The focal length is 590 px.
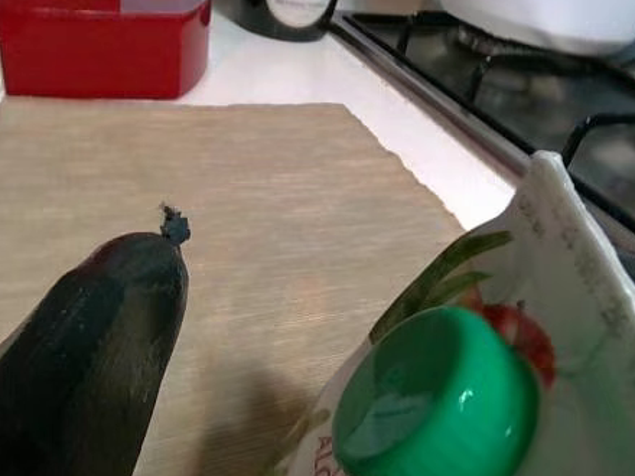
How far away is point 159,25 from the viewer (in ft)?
1.035

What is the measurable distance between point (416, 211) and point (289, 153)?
0.077 meters

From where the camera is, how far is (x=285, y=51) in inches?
17.85

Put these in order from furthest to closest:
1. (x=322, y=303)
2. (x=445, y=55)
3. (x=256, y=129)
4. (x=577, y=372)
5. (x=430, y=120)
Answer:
(x=445, y=55)
(x=430, y=120)
(x=256, y=129)
(x=322, y=303)
(x=577, y=372)

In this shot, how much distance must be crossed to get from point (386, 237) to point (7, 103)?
20.6 cm

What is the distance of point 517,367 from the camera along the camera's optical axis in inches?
2.78

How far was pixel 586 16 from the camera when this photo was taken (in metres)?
0.416

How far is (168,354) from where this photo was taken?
0.094 metres

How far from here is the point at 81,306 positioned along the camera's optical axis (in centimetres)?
6.9

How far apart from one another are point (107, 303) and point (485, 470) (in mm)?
48

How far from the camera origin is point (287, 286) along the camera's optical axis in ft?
0.762

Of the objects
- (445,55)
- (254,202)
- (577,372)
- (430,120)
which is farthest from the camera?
(445,55)

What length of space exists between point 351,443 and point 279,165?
0.798 feet

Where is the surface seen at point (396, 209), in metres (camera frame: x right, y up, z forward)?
(0.039, 0.014, 0.296)

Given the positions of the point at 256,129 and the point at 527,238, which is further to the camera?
the point at 256,129

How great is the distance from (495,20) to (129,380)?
0.428 m

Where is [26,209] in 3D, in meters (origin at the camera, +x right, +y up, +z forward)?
(-0.119, 0.012, 0.241)

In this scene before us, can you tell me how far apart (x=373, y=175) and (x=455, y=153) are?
7.6cm

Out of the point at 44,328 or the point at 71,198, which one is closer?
the point at 44,328

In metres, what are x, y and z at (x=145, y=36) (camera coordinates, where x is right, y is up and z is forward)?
(-0.094, 0.109, 0.315)

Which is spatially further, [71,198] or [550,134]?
[550,134]

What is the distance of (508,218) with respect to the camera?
0.086m

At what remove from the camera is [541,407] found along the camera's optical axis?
68 mm
